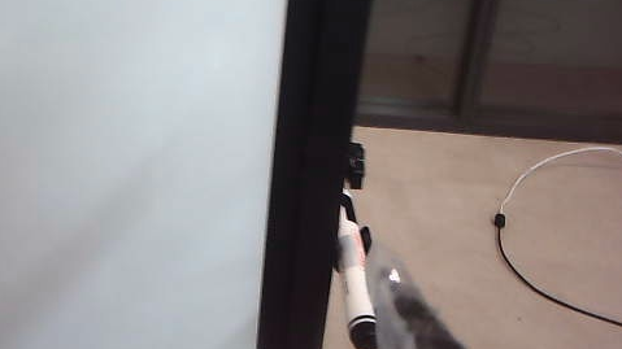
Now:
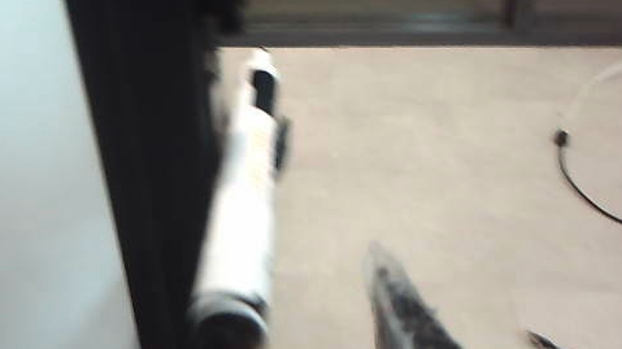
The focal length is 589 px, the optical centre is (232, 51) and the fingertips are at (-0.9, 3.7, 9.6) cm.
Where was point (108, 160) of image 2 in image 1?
[268, 247]
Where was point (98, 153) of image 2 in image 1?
[264, 242]
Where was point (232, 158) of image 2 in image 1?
[347, 251]
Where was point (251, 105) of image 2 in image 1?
[346, 219]
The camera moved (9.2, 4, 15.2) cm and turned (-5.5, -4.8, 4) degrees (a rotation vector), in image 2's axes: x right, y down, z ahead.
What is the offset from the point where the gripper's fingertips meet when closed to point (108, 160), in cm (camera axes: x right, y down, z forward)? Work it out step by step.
Match in image 1: (268, 247)
Lens distortion: small
Corrected for the turn = (268, 247) rotated by (5.5, 4.8, -4) degrees = (328, 183)
Disparity in x = 328 − 108 = 220 px
Pixels from centre = 328 − 232 = 96 px
Depth = (focal length × move right − pixels from centre × move ahead) ÷ disparity = (589 × 9.2 − 96 × 15.2) ÷ 220 = (5418.8 − 1459.2) ÷ 220 = 3959.6 ÷ 220 = 18.0 cm
Right of the camera = (x − centre x) × depth ÷ focal length = (108 − 232) × 18.0 ÷ 589 = -3.8 cm
Down from the camera = (y − centre y) × depth ÷ focal length = (160 − 51) × 18.0 ÷ 589 = 3.3 cm
Offset = (right, down, depth) − fingertips = (-3.8, 3.3, 18.0) − (-0.9, 3.7, 9.6) = (-2.9, -0.4, 8.4) cm
Is that point where the fingertips would close? no
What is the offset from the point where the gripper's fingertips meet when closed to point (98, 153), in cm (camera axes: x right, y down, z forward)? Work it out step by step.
Match in image 1: (264, 242)
Lens distortion: small
Corrected for the turn = (264, 242) rotated by (5.5, 4.8, -4) degrees = (323, 178)
Disparity in x = 323 − 98 = 225 px
Pixels from centre = 323 − 232 = 91 px
Depth = (focal length × move right − pixels from centre × move ahead) ÷ disparity = (589 × 9.2 − 91 × 15.2) ÷ 225 = (5418.8 − 1383.2) ÷ 225 = 4035.6 ÷ 225 = 17.9 cm
Right of the camera = (x − centre x) × depth ÷ focal length = (98 − 232) × 17.9 ÷ 589 = -4.1 cm
Down from the camera = (y − centre y) × depth ÷ focal length = (153 − 51) × 17.9 ÷ 589 = 3.1 cm
Offset = (right, down, depth) − fingertips = (-4.1, 3.1, 17.9) − (-0.9, 3.7, 9.6) = (-3.2, -0.6, 8.3) cm
Is that point where the fingertips would close? no
